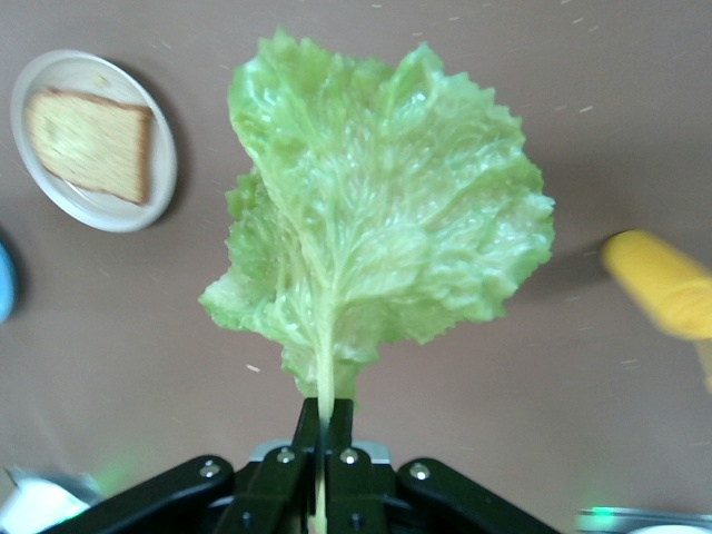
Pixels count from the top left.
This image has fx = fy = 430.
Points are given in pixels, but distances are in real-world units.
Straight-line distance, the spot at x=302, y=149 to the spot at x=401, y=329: 68 millimeters.
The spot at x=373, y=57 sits 427 millimeters from the camera.
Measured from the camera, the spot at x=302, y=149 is 129 millimeters away.
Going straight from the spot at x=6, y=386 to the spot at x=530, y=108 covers 911 millimeters.
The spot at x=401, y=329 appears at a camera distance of 149 millimeters.
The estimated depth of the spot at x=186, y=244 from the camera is 555 millimeters.
